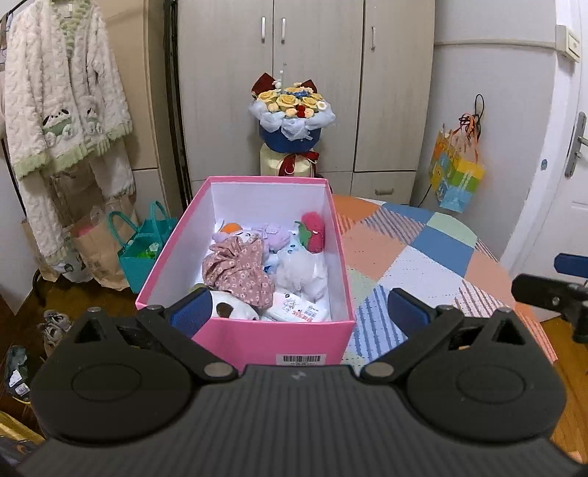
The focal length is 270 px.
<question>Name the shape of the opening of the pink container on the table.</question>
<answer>The opening of the pink container is roughly rectangular.</answer>
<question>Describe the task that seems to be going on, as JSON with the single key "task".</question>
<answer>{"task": "handling a box of mixed soft items with a two-armed gripper"}</answer>
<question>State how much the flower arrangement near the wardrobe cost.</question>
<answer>I can't tell from the photo what the flower arrangement cost.</answer>
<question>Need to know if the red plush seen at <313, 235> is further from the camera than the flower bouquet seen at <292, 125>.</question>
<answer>no</answer>
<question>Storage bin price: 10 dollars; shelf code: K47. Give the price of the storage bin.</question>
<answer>The storage bin's price is 10 dollars.</answer>
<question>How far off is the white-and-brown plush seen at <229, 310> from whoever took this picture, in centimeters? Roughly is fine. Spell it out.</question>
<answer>twenty-five centimetres</answer>
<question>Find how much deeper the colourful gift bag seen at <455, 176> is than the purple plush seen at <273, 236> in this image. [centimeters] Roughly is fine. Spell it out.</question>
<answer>thirty-eight centimetres</answer>
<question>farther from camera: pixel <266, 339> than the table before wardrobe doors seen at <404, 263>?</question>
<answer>no</answer>
